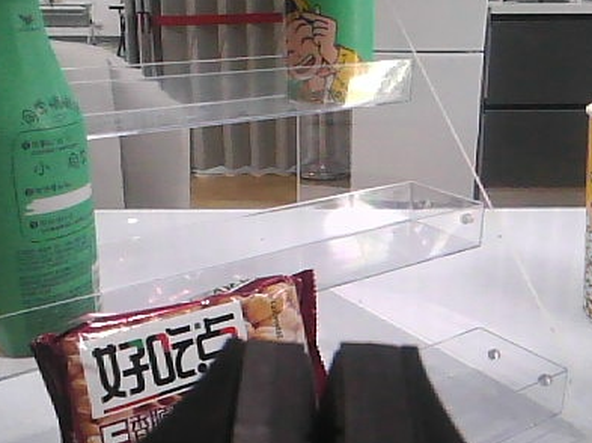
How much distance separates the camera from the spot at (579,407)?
49.7cm
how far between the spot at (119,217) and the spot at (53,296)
56.7cm
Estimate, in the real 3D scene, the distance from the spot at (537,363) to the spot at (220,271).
28.6cm
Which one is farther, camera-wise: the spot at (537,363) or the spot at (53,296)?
The spot at (537,363)
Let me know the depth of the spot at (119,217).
91.4cm
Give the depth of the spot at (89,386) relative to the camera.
32.5cm
